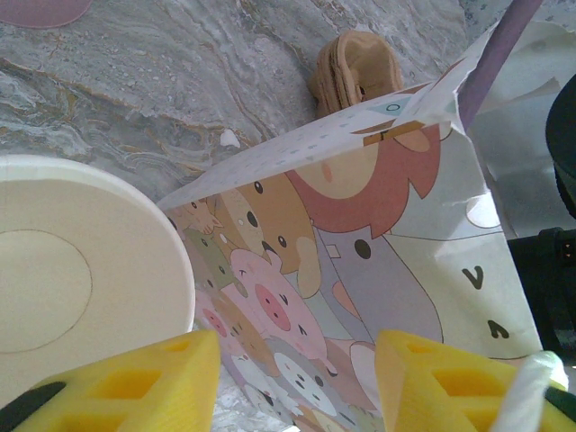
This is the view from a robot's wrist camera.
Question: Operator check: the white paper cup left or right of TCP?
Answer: Left

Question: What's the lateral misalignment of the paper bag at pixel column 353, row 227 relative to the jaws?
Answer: Right by 0.7 inches

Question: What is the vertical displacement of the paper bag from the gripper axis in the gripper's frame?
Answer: Up by 0.7 inches

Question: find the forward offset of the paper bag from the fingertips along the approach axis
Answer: ~1.4 inches

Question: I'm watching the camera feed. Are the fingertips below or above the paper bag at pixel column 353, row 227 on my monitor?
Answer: Below

